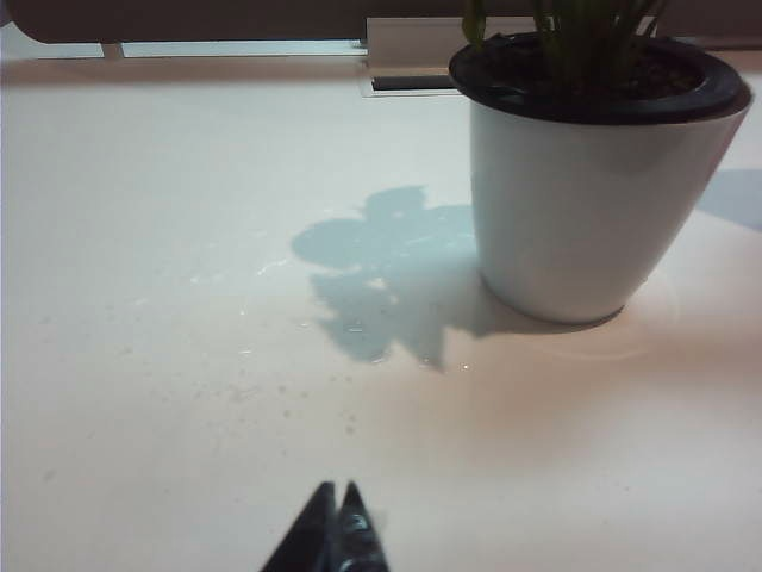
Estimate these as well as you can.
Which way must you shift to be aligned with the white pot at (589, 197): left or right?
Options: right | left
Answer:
right
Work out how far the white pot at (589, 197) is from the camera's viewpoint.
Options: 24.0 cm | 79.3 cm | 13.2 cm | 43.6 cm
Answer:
24.0 cm
